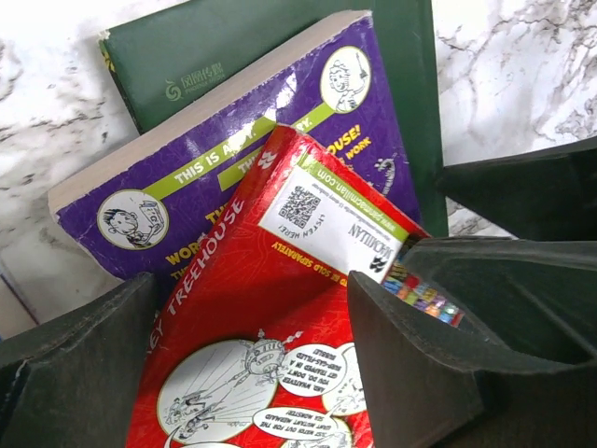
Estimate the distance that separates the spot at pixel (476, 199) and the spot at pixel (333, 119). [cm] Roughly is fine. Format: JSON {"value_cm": 12}
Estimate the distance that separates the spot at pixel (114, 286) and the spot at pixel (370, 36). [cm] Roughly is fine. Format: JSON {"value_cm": 14}
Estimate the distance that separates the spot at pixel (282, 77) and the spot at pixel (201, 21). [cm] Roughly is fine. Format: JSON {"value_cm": 4}
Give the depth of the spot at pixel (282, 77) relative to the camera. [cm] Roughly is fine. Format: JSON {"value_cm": 14}
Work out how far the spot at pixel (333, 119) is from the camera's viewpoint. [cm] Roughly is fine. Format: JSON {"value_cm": 15}
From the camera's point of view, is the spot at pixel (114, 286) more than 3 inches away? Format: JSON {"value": true}
